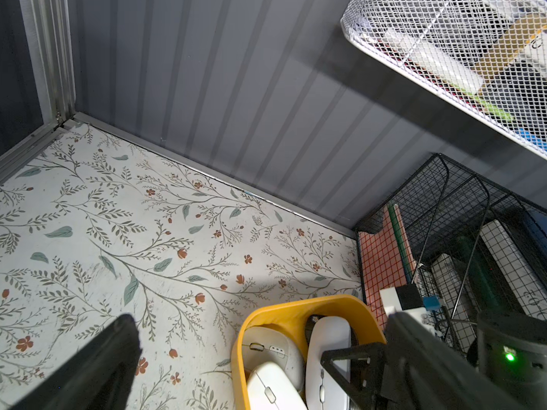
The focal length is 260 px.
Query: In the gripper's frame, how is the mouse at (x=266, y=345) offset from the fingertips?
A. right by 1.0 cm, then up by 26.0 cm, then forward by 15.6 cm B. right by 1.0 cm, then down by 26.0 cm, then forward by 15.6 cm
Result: B. right by 1.0 cm, then down by 26.0 cm, then forward by 15.6 cm
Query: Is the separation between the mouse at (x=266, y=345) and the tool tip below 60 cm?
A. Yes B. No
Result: A. Yes
